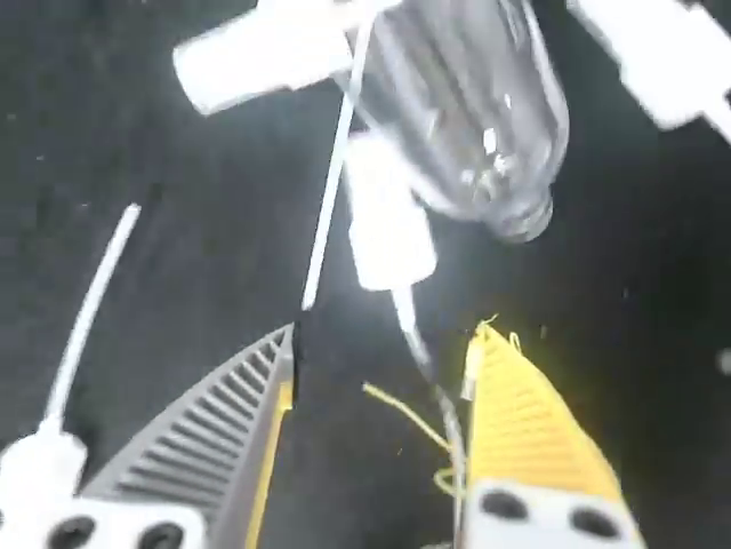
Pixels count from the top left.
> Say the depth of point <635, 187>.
16.3cm from the camera.
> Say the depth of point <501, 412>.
10.1cm from the camera.
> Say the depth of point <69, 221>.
16.6cm from the camera.
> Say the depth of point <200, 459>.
8.7cm from the camera.
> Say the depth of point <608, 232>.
16.8cm from the camera.
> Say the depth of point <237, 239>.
16.8cm from the camera.
